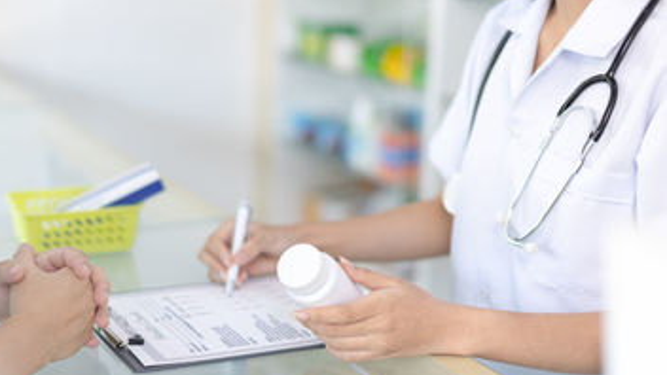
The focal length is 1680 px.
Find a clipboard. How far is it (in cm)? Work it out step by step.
Pixel: (203, 326)
Endpoints: (95, 332), (313, 334)
Size in the image = sqrt((313 - 95)^2 + (334 - 332)^2) = 218 px
Real size: about 22.3 cm
Distance from the camera = focal length * real size / size in the image = 1680 * 22.3 / 218 = 171.9 cm
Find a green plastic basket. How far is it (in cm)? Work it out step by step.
Pixel: (71, 224)
Endpoints: (12, 213), (135, 233)
Size in the image = sqrt((135 - 12)^2 + (233 - 213)^2) = 125 px
Real size: about 14.5 cm
Distance from the camera = focal length * real size / size in the image = 1680 * 14.5 / 125 = 194.9 cm
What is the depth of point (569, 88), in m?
1.818
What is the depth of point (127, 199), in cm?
194.8
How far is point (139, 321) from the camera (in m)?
1.728
